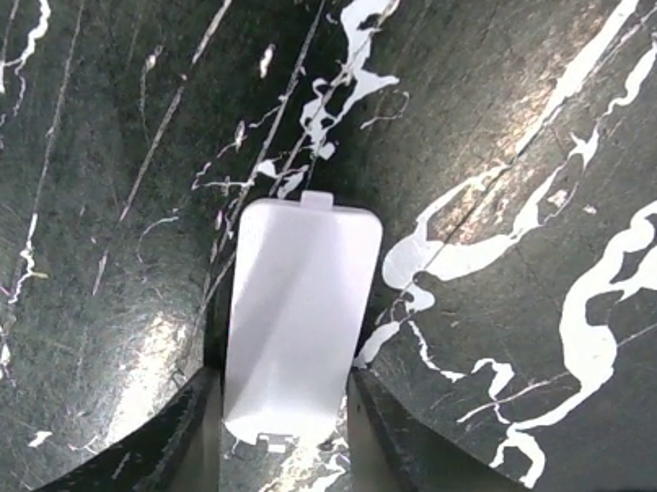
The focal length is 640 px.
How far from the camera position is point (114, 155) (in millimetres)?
116

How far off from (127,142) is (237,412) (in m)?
0.069

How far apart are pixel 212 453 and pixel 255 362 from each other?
29 mm

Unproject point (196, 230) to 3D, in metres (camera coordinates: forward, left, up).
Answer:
(0.125, 0.026, 0.003)

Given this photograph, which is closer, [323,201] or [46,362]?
[323,201]

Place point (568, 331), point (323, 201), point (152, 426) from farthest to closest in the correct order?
point (568, 331) > point (323, 201) > point (152, 426)

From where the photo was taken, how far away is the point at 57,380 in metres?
0.146

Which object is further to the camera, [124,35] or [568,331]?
[568,331]

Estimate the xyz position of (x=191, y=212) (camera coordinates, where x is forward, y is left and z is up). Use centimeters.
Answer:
(12.3, 2.6, 0.6)

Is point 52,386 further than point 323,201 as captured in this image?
Yes

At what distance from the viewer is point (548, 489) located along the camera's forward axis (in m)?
0.175

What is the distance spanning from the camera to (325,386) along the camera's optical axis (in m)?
0.145

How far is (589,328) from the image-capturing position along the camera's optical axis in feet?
0.467

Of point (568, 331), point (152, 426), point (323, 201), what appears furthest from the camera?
point (568, 331)

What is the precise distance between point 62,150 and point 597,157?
0.318 feet

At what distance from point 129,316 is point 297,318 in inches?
1.45

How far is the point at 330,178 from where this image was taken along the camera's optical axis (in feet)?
0.394

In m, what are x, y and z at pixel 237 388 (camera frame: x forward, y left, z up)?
(0.144, 0.021, -0.033)

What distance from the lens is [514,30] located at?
0.107m

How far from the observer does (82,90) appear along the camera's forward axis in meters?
0.109

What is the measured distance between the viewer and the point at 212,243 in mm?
127

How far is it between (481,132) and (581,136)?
18mm

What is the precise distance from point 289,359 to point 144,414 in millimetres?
43
